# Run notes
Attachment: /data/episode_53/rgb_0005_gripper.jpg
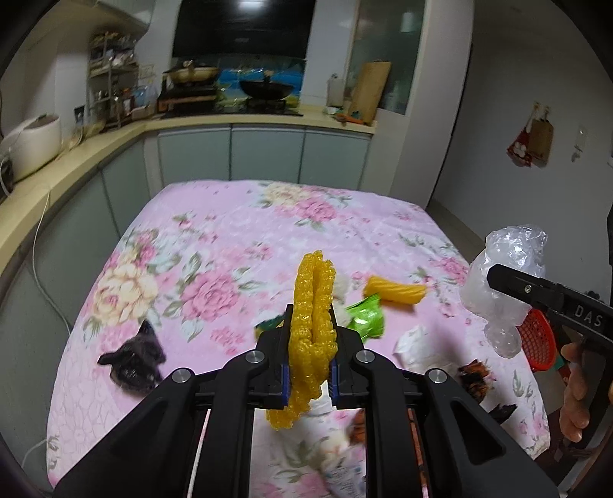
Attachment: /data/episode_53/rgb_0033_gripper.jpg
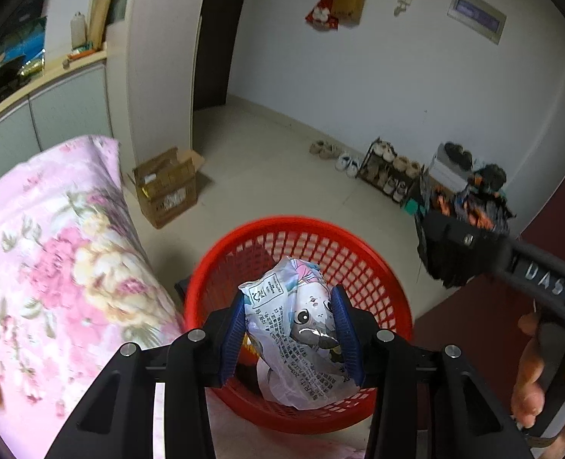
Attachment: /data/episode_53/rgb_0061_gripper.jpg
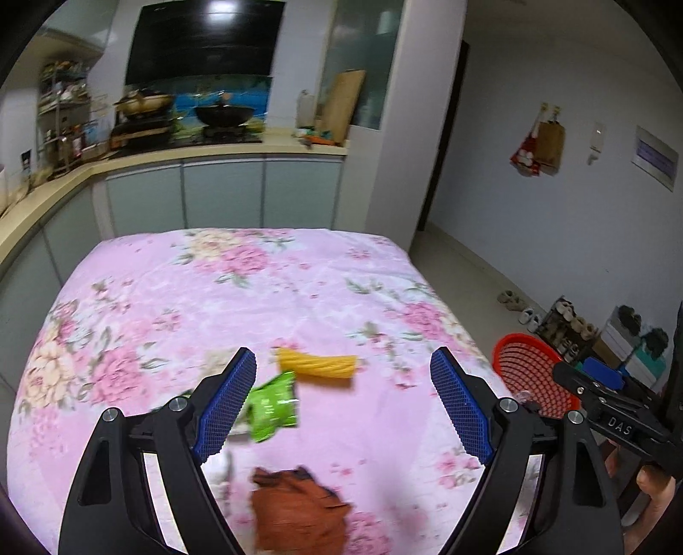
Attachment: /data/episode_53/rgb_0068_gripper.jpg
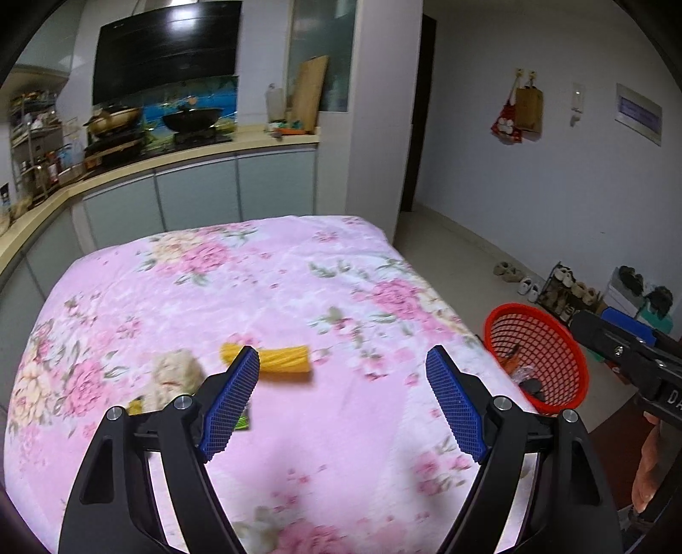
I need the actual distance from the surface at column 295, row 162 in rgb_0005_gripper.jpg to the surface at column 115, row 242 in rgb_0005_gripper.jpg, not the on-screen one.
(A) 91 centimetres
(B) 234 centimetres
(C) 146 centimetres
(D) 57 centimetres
(A)
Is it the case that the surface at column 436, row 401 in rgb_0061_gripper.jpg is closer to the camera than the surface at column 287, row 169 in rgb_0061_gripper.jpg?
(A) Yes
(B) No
(A)
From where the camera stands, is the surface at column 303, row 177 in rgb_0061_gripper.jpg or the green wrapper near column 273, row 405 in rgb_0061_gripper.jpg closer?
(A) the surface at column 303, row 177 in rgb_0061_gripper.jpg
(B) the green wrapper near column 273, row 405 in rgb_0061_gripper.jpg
(B)
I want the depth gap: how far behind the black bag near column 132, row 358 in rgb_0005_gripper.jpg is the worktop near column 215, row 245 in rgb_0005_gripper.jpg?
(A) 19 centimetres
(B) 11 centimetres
(A)
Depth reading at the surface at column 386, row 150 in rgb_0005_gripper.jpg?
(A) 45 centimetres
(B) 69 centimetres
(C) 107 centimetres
(C)
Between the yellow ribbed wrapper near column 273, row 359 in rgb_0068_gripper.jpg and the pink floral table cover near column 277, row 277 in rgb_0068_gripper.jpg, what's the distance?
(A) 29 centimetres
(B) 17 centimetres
(B)
